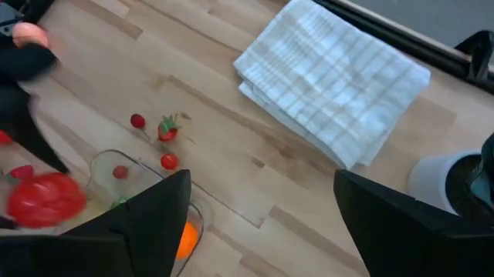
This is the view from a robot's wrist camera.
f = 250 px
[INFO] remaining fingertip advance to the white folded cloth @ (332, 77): 29.7 cm.
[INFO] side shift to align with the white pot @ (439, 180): Right: 22.2 cm.
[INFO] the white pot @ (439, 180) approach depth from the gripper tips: 16.5 cm.
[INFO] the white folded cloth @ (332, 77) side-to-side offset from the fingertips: Right: 12.2 cm.
